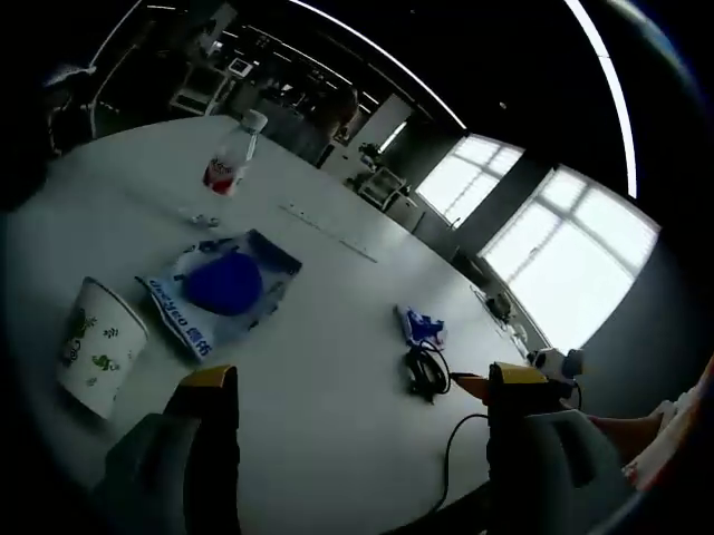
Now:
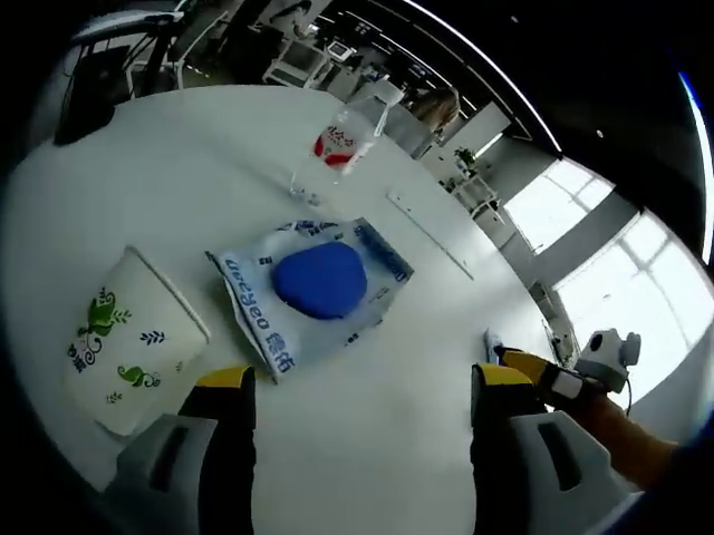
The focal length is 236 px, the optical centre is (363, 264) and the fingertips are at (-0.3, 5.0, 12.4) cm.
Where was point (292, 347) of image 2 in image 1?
[208, 336]
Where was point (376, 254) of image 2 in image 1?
[268, 256]
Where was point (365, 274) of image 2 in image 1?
[260, 274]
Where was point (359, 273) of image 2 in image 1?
[255, 274]
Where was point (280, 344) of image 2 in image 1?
[198, 335]
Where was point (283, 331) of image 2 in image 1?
[199, 326]
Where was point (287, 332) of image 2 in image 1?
[202, 326]
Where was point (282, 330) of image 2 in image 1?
[198, 325]
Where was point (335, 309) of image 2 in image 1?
[238, 305]
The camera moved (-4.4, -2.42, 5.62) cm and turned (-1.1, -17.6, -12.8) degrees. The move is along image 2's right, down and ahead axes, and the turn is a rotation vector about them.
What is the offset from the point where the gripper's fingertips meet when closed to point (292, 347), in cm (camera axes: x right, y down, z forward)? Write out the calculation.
Match in image 1: (208, 336)
Lens distortion: noticeable, but triangulation still works here
With the camera's turn undone = (208, 336) rotated by (1.1, 17.6, 12.8) degrees = (287, 298)
Disparity in y = 298 − 347 = -49 px
Pixels from centre = 298 − 264 = 34 px
Depth = (focal length × move down − pixels from centre × move ahead) / disparity = (236 × (-2.42) − 34 × 5.62) / (-49) = (-571.12 − 191.08) / (-49) = -762.2 / (-49) = 15.6 cm
Right of the camera ≈ -5.1 cm
Down from the camera ≈ 5.9 cm
Offset = (right, down, depth) − fingertips = (-5.1, 5.9, 15.6) − (-0.3, 5.0, 12.4) = (-4.8, 0.9, 3.2) cm
Would the fingertips close on that exact spot? no
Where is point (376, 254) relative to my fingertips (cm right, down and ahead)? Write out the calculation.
Match in image 1: (268, 256)
Lens distortion: too large to triangulate
Depth ≈ 29.1 cm
Right of the camera = (x − centre x) × depth / focal length = (376 − 363) × 29.1 / 236 = 1.6 cm
Down from the camera = (y − centre y) × depth / focal length = (254 − 264) × 29.1 / 236 = -1.2 cm
Offset = (right, down, depth) − fingertips = (1.6, -1.2, 29.1) − (-0.3, 5.0, 12.4) = (1.9, -6.2, 16.7) cm
Would the fingertips close on that exact spot? no
